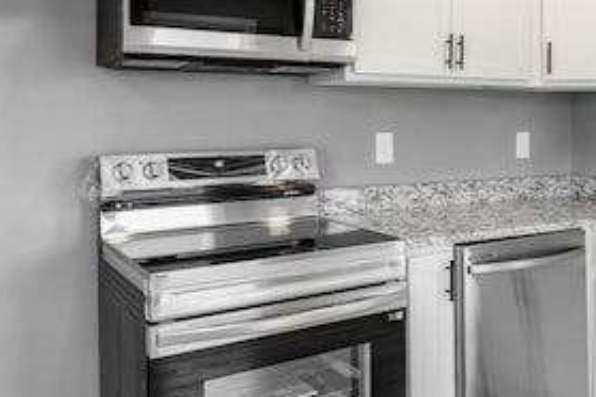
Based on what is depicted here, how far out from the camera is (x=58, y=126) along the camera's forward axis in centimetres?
239

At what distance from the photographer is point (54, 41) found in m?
2.35

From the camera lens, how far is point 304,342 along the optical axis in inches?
80.8

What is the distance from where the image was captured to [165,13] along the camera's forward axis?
6.89 ft

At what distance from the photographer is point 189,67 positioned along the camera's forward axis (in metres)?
2.37

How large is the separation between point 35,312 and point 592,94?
2615mm

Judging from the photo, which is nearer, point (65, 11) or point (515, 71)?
point (65, 11)

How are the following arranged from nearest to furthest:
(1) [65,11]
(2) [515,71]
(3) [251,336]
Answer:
(3) [251,336]
(1) [65,11]
(2) [515,71]

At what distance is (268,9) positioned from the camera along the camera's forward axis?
224 cm

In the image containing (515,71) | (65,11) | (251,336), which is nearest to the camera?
(251,336)

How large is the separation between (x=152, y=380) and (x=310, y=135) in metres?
1.21

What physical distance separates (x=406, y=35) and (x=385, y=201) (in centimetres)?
73

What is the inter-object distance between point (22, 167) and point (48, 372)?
667 mm

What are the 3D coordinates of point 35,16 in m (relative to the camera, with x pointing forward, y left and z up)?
(2.32, 0.83, 0.59)

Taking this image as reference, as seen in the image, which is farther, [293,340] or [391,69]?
[391,69]

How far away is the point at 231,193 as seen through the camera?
8.43 ft

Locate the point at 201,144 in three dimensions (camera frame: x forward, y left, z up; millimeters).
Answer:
(2589, 337, 203)

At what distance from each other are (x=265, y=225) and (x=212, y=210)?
0.65 feet

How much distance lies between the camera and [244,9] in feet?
7.23

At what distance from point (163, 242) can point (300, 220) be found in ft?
1.77

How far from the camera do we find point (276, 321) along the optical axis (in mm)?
2005

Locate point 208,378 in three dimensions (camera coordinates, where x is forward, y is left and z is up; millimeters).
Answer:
(1935, 220, -457)
